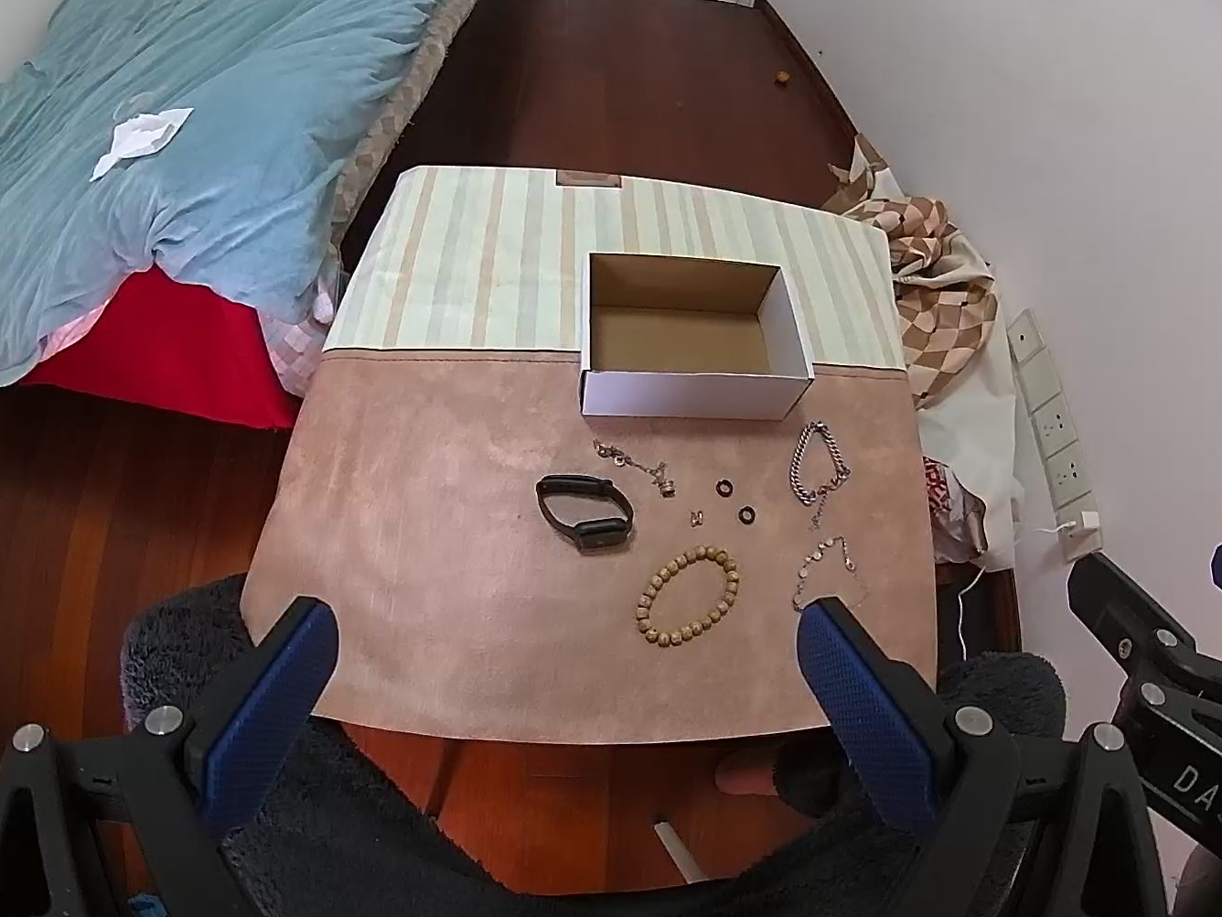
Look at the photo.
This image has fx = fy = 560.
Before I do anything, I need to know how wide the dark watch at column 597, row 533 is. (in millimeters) The dark watch at column 597, row 533: about 71 millimeters.
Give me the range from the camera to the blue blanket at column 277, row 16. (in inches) It's roughly 23.9 inches from the lens.
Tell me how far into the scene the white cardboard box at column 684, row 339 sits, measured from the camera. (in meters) Approximately 0.499 meters.
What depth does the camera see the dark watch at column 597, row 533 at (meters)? Roughly 0.395 meters.
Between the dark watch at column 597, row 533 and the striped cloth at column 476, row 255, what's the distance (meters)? roughly 0.310 meters
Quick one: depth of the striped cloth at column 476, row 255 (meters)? Approximately 0.540 meters.
